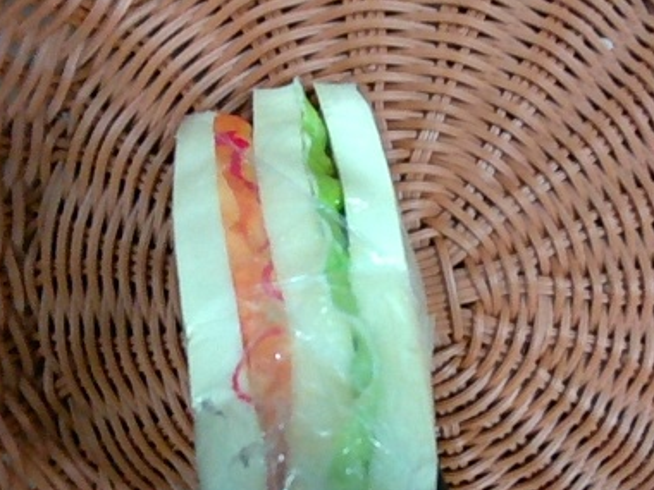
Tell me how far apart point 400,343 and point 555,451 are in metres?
0.086

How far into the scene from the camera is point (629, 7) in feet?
0.587

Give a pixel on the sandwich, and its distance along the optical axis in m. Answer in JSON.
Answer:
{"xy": [302, 379], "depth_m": 0.126}

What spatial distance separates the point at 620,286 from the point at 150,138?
139 millimetres

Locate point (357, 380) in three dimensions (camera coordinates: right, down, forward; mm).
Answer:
(6, 26, 128)

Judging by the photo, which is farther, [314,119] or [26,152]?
[26,152]

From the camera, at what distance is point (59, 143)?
19.9cm

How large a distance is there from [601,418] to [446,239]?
0.226ft

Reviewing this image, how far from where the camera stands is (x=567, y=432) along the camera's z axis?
189mm

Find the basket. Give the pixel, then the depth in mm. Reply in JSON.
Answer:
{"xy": [644, 172], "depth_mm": 179}

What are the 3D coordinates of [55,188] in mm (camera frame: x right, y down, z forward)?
(-77, -16, 200)

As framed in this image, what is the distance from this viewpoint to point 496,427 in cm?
19.1

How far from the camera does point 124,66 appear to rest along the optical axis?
19.4 centimetres

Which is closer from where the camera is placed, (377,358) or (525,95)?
(377,358)

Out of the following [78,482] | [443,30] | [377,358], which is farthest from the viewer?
[78,482]

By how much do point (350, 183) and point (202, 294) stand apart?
41 millimetres

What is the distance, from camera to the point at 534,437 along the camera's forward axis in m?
0.190

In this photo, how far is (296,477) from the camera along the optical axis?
118 mm

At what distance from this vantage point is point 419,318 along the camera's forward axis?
138mm
